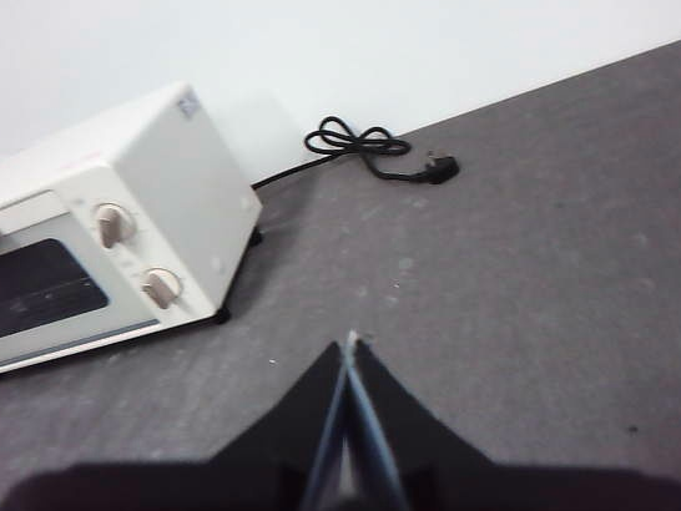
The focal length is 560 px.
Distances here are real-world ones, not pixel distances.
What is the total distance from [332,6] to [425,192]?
270 millimetres

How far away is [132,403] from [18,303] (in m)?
0.160

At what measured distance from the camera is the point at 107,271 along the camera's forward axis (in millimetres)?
530

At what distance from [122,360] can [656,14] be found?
732mm

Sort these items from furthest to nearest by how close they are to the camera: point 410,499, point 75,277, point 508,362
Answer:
point 75,277 > point 508,362 > point 410,499

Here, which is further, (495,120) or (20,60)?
(20,60)

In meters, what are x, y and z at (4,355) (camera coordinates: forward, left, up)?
(0.625, 0.367, -0.110)

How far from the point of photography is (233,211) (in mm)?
637

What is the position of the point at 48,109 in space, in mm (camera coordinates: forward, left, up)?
(824, 424, 213)

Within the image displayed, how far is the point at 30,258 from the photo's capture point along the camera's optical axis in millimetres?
531

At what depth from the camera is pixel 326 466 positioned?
0.317 feet

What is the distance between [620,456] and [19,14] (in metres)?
0.842

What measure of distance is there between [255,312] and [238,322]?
19 mm

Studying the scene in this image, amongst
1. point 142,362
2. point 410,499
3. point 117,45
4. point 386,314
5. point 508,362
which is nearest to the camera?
point 410,499

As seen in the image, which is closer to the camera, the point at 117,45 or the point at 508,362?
the point at 508,362

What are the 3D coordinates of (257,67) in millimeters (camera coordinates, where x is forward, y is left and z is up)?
(757, 112, 253)

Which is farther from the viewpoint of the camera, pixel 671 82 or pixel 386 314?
pixel 671 82

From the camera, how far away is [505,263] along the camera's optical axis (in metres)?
0.485

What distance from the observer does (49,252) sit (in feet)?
1.717

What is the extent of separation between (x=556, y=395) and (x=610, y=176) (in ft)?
0.832

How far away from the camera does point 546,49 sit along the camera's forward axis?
27.70 inches

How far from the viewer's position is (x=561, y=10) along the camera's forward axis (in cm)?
67.4

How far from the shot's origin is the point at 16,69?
0.792 metres
